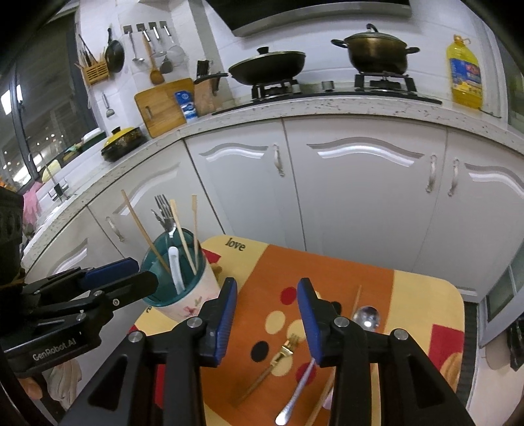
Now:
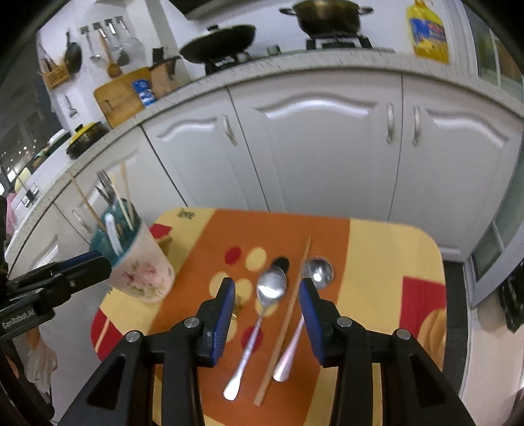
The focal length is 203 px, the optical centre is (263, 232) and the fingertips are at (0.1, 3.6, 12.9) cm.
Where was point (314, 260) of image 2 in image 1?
[366, 309]
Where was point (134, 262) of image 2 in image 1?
[198, 298]
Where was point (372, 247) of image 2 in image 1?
[411, 298]
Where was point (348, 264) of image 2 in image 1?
[391, 312]
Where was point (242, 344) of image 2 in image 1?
[297, 379]
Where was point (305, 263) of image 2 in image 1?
[356, 310]
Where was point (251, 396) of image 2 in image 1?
[301, 423]
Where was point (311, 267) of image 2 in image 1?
[364, 315]
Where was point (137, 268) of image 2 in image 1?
[198, 303]
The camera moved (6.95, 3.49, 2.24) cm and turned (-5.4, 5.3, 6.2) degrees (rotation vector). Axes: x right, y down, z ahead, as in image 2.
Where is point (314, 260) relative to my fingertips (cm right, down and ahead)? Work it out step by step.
In image 1: (366, 309)
Lens distortion: too large to triangulate
Depth by eye ≈ 25.0 cm
Right of the camera = (x - centre x) × depth / focal length = (314 - 263) × 25.0 / 203 = 6.3 cm
Down from the camera = (y - centre y) × depth / focal length = (260 - 232) × 25.0 / 203 = 3.4 cm
Offset = (right, down, depth) - fingertips = (6.3, 3.4, 25.0) - (0.1, 3.6, 12.9) = (6.2, -0.2, 12.1) cm
Between the fingers? no
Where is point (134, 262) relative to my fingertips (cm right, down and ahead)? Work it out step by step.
In image 1: (198, 298)
Lens distortion: too large to triangulate
Depth by eye ≈ 22.9 cm
Right of the camera ≈ -17.3 cm
Down from the camera ≈ 4.0 cm
Offset = (right, down, depth) - fingertips = (-17.3, 4.0, 22.9) - (0.1, 3.6, 12.9) = (-17.4, 0.4, 10.0) cm
Between the fingers? no
